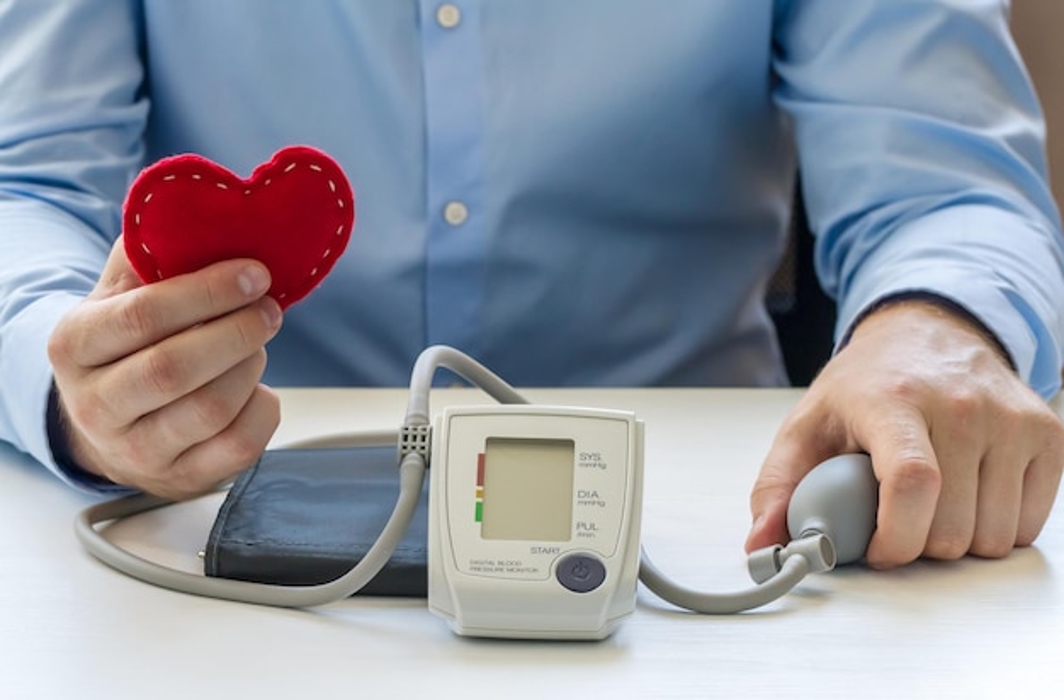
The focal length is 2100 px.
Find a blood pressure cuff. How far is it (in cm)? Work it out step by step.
Pixel: (316, 520)
Endpoints: (215, 522), (427, 520)
Apparent size = √((427 - 215)² + (522 - 520)²) = 212 px
True size ≈ 8.4 cm
Depth = focal length × true size / apparent size = 2100 × 8.4 / 212 = 83.2 cm
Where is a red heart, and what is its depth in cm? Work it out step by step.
Pixel: (242, 218)
Endpoints: (123, 220), (354, 218)
Apparent size = √((354 - 123)² + (220 - 218)²) = 231 px
True size ≈ 8.9 cm
Depth = focal length × true size / apparent size = 2100 × 8.9 / 231 = 80.9 cm
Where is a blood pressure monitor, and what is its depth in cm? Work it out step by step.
Pixel: (531, 517)
Endpoints: (75, 524), (871, 517)
Apparent size = √((871 - 75)² + (524 - 517)²) = 796 px
True size ≈ 28.8 cm
Depth = focal length × true size / apparent size = 2100 × 28.8 / 796 = 76.0 cm
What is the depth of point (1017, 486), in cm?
85.1
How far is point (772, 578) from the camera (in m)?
0.79
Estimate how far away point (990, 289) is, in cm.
99.1
